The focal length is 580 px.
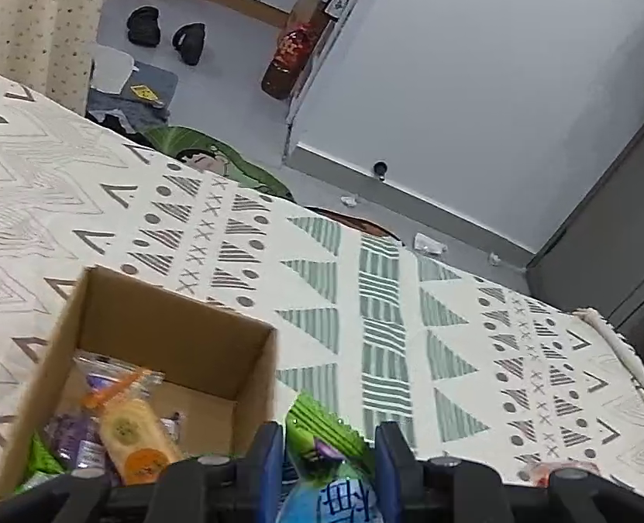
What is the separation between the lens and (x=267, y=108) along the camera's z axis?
6.315 feet

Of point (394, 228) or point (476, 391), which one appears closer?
point (476, 391)

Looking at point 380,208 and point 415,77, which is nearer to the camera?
point 415,77

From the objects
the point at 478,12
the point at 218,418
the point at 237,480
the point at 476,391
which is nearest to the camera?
the point at 237,480

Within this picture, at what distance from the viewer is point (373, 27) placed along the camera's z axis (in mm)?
1481

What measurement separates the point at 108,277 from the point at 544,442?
505 mm

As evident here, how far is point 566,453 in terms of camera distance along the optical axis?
1.994ft

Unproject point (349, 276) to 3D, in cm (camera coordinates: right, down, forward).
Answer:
(3.2, 1.7, 68.6)

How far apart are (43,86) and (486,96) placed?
1211mm

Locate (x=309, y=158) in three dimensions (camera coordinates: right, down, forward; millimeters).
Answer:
(-38, -311, 1717)

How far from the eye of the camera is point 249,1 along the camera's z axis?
2501mm

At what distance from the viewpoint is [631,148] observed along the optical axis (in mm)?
1605

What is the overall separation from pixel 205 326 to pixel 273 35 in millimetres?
2311

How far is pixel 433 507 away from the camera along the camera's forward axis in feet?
0.316

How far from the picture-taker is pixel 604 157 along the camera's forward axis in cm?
165.1

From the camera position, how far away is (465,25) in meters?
1.449

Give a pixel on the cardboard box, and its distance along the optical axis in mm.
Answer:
(183, 334), 421 mm

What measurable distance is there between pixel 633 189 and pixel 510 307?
1.050 metres
